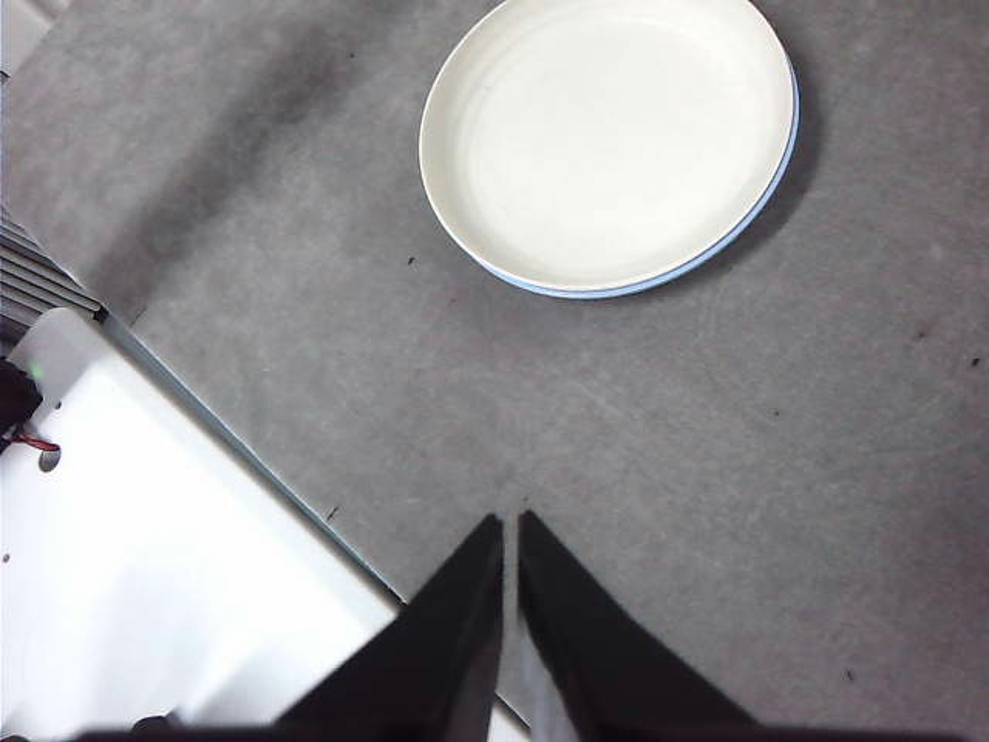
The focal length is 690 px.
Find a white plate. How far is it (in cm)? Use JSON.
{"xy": [606, 139], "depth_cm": 40.5}
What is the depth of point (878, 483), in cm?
30.8
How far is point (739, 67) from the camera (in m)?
0.383
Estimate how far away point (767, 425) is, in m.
0.330
